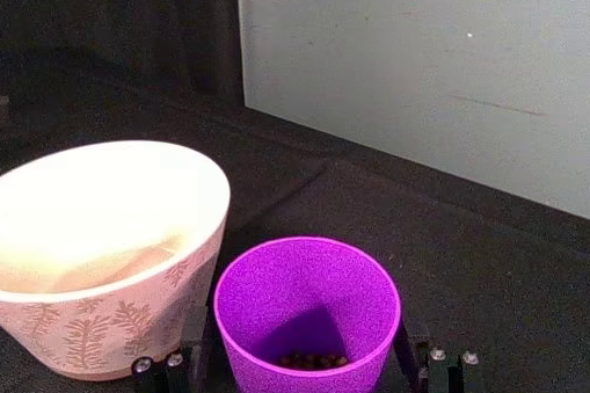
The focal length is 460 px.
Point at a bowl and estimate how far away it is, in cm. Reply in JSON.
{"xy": [86, 336], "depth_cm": 18.6}
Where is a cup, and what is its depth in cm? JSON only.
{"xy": [306, 320], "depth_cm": 16.9}
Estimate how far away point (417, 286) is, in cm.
27.7
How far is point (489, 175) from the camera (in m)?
0.662
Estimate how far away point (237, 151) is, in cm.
42.6
